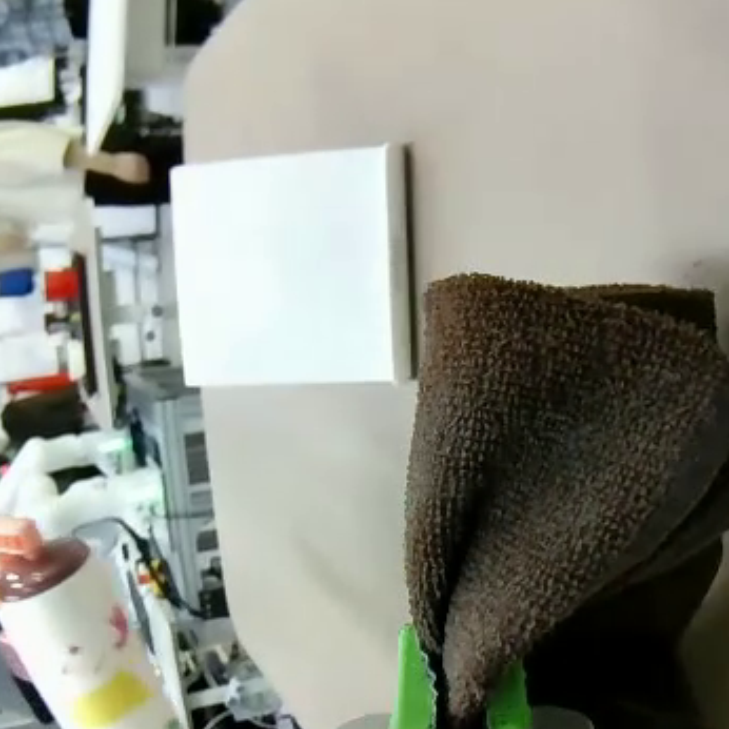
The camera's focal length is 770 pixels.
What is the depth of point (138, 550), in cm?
246.4
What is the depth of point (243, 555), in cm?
71.2
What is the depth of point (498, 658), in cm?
12.2
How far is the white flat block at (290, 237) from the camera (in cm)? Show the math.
True size ≈ 10.7 cm
Endpoints: (288, 157), (295, 385)
Size in the image = √((295 - 288)² + (385 - 157)²) = 228 px
Distance = focal length × true size / size in the image = 770 × 10.7 / 228 = 36.1 cm
